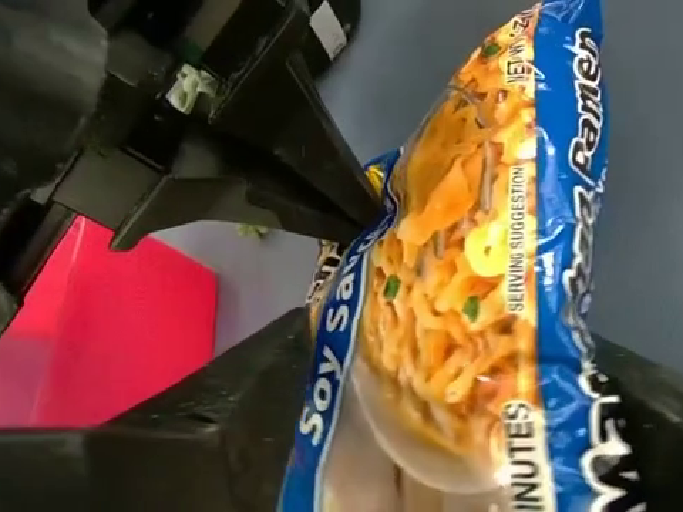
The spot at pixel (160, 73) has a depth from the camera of 9.3 centimeters.
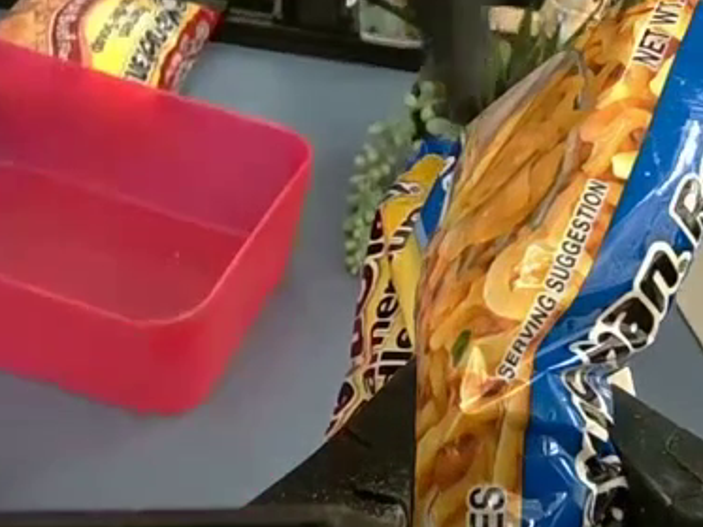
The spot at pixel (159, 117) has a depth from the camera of 30.0 centimeters.
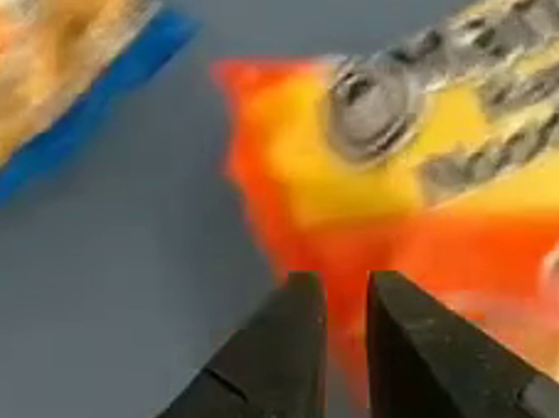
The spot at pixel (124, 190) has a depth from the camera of 18.7 centimeters.
